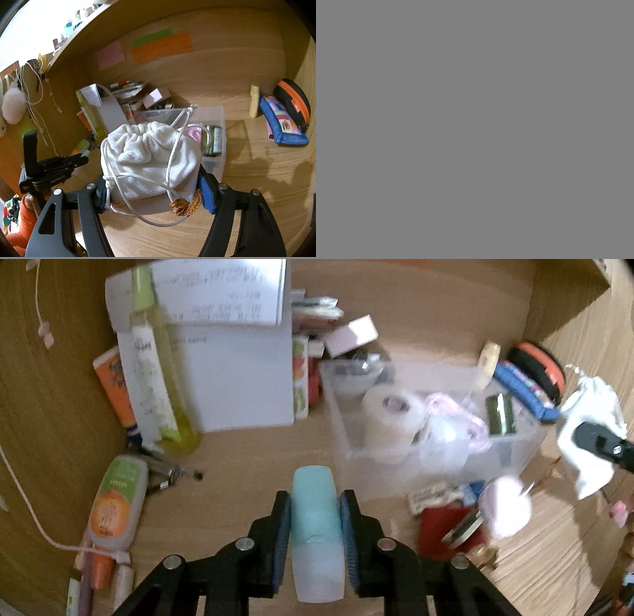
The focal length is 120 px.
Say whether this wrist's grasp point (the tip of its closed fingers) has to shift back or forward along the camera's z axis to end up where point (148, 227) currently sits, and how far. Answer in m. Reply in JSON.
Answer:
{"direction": "forward", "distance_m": 0.033}

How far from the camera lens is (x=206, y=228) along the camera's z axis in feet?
0.435

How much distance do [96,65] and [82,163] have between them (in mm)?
425

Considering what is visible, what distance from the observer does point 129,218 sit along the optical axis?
18.5 cm

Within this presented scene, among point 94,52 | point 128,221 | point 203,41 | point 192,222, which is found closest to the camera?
point 192,222

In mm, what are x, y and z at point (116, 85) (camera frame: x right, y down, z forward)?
(-149, -173, 420)

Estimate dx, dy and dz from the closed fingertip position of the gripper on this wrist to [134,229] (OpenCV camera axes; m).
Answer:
(-0.039, 0.137, 0.034)

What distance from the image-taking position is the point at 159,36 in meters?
0.294

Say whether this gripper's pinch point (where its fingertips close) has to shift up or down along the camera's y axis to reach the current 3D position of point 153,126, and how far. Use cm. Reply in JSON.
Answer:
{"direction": "up", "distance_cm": 4.0}

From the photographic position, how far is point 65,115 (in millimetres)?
382

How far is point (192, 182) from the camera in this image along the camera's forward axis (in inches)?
3.33

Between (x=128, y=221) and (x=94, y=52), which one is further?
(x=94, y=52)

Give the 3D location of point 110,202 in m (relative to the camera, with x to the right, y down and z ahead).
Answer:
(-0.031, 0.049, 0.070)

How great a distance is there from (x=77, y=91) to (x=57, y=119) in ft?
0.448

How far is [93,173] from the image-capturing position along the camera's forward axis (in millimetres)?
313

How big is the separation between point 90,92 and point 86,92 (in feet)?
0.111

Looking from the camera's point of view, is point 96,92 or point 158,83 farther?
point 158,83

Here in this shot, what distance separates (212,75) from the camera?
1.037 ft

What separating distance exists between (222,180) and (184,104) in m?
0.289

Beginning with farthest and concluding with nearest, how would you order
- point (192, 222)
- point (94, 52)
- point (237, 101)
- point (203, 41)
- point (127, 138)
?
point (94, 52), point (237, 101), point (203, 41), point (192, 222), point (127, 138)

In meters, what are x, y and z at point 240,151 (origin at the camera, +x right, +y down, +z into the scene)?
(0.191, 0.044, 0.227)

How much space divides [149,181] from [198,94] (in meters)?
0.362

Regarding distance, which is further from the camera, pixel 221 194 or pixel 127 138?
pixel 127 138

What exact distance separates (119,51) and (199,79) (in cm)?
30.3

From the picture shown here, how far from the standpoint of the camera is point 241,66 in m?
0.254

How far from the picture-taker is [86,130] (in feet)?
1.564

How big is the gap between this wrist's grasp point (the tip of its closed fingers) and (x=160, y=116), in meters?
0.237
